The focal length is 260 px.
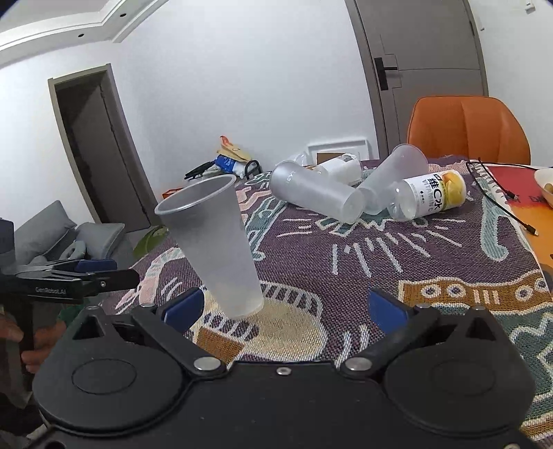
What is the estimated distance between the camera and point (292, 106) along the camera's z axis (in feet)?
5.735

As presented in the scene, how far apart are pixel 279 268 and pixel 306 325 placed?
0.359 feet

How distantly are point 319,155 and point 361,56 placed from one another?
0.799 meters

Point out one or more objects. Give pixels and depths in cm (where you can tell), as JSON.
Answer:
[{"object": "white container", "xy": [340, 168], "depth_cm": 48.0}, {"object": "vitamin drink bottle", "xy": [429, 195], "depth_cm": 32.0}, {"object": "frosted tumbler", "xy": [316, 195], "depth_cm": 41.7}, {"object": "clear cup", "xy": [392, 178]}]

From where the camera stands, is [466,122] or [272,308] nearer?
[272,308]

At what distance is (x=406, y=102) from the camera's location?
1.413 metres

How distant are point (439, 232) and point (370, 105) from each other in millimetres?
1535

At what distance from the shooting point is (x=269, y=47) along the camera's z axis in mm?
1545

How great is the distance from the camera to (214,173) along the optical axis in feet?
6.859

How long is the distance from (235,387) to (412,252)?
30.1 centimetres

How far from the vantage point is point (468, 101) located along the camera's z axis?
645 millimetres

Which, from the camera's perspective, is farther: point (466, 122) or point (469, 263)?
point (466, 122)

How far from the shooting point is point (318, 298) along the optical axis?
277mm

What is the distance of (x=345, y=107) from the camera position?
5.285 ft

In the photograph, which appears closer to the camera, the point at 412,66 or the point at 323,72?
the point at 412,66

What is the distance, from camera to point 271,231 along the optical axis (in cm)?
43.6

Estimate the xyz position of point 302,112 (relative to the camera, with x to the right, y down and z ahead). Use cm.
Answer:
(13.8, -85.6, 174.6)

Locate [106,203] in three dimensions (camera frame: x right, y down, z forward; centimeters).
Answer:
(-225.9, -32.3, 273.3)
